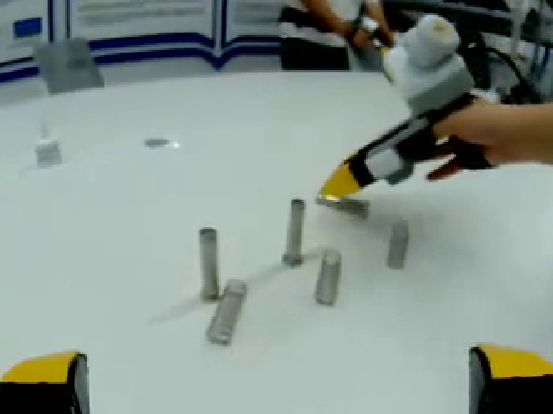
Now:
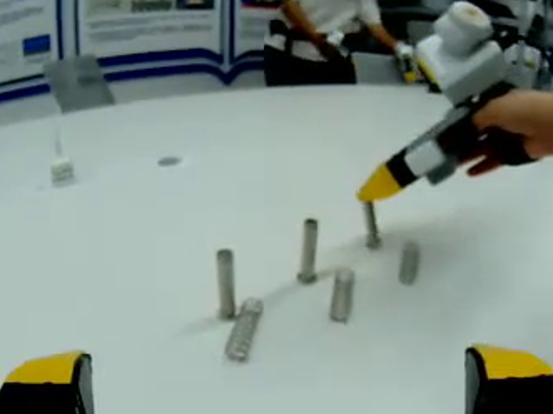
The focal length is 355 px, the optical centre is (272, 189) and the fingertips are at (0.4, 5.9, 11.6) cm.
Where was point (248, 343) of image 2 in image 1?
[231, 326]
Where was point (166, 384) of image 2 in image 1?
[148, 369]
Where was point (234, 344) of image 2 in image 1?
[217, 327]
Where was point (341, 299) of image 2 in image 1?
[328, 283]
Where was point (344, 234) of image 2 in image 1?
[332, 217]
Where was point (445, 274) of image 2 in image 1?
[433, 261]
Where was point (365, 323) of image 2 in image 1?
[352, 307]
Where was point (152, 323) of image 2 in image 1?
[135, 305]
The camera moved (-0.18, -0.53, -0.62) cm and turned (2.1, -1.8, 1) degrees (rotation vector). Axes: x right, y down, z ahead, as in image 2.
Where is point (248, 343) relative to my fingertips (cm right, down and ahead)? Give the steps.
Match in image 1: (231, 326)
Lens distortion: small
With the camera's turn undone = (231, 326) rotated by (-2.1, 1.8, -1) degrees = (244, 341)
Disparity in x = 244 - 248 = -4 px, too small to triangulate
Estimated depth: about 22.6 cm
Right of the camera: about -1.7 cm
Down from the camera: about 10.6 cm
From the fingertips = (right, down, depth) - fingertips = (-1.7, 10.6, 22.6) - (0.4, 5.9, 11.6) = (-2.1, 4.7, 11.0) cm
Would closing now pinch that exact spot? no
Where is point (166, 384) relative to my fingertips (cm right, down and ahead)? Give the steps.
Match in image 1: (148, 369)
Lens distortion: too large to triangulate
Estimated depth: about 19.5 cm
Right of the camera: about -6.8 cm
Down from the camera: about 12.5 cm
From the fingertips = (right, down, depth) - fingertips = (-6.8, 12.5, 19.5) - (0.4, 5.9, 11.6) = (-7.2, 6.6, 7.9) cm
Would closing now pinch that exact spot? no
